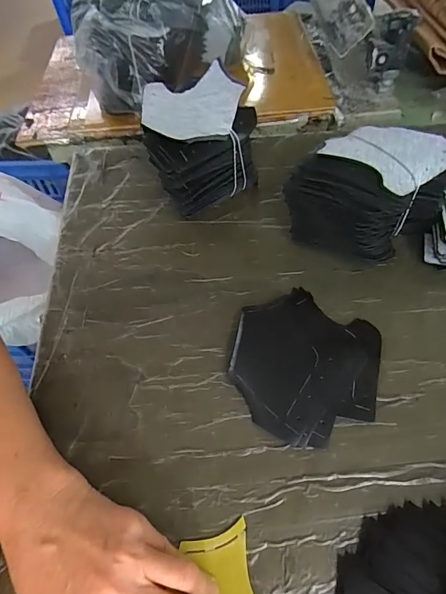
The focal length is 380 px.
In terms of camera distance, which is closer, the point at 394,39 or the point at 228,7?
the point at 394,39

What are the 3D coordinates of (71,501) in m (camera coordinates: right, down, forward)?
(-0.097, 0.133, 0.242)

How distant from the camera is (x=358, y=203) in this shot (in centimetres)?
37.3

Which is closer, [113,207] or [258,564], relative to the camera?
[258,564]

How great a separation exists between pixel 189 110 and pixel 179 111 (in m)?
0.01

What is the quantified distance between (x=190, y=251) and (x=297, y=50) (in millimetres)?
517

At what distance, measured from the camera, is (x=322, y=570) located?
0.856 ft

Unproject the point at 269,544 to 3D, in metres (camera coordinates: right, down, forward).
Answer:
(0.036, 0.191, 0.273)

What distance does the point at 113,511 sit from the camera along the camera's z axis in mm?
240

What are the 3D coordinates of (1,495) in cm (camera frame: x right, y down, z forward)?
(-13.7, 12.5, 23.7)

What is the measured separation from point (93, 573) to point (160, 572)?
39 mm

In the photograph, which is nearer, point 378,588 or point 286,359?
point 378,588

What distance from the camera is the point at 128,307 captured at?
407mm

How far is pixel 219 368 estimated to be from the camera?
362 mm

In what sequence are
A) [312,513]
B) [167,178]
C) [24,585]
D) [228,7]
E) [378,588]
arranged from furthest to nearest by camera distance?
[228,7] → [167,178] → [312,513] → [378,588] → [24,585]

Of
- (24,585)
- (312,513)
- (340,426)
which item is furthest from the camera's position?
(340,426)

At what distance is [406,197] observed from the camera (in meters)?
0.36

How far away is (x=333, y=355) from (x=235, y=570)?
19.7cm

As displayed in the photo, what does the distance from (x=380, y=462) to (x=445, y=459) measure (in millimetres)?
56

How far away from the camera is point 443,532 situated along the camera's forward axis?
253 mm

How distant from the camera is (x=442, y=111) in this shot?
25.00 inches

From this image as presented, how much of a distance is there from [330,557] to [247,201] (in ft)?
1.27

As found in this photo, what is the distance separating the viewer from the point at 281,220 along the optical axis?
464 mm
